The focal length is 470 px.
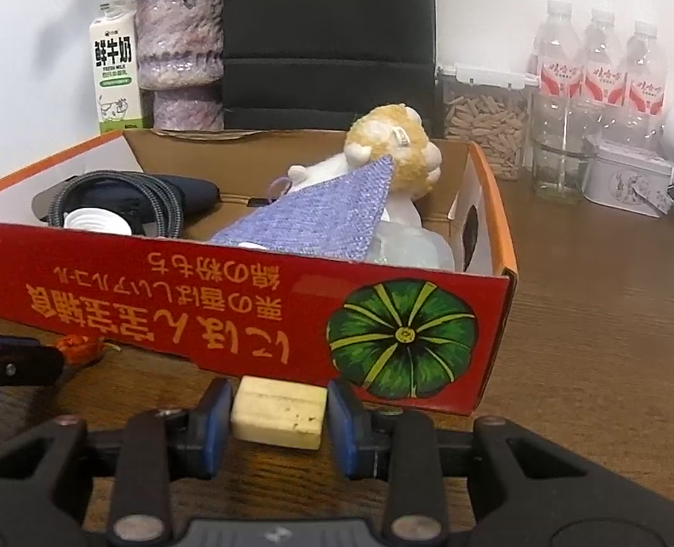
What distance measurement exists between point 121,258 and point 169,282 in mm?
25

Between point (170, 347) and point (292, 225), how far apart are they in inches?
3.93

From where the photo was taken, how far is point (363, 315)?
182mm

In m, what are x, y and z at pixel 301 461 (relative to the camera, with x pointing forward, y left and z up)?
(0.177, 0.013, -0.074)

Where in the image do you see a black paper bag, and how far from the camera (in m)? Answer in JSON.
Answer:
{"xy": [330, 11], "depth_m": 0.478}

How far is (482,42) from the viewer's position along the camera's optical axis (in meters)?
0.553

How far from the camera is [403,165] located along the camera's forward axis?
282mm

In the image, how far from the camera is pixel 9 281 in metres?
0.224

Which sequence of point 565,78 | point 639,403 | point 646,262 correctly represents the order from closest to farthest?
point 639,403 → point 646,262 → point 565,78

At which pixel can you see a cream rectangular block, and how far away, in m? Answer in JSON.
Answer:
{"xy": [279, 412], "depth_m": 0.141}

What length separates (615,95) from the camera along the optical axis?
48.8cm

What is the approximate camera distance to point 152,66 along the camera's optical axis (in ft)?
1.774

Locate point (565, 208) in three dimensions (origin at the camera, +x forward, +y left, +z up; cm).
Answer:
(45.4, -24.2, 6.8)

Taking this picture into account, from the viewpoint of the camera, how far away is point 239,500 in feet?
0.516

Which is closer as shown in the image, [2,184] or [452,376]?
[452,376]

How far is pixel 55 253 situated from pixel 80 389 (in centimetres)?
6.9

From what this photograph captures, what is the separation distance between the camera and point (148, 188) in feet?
1.019

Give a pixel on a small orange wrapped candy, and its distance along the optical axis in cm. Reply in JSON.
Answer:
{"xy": [77, 347], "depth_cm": 20.9}

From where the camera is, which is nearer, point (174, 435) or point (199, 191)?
point (174, 435)

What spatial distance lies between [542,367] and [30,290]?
11.09 inches

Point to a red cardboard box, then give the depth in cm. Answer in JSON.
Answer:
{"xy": [152, 290], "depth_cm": 20.0}
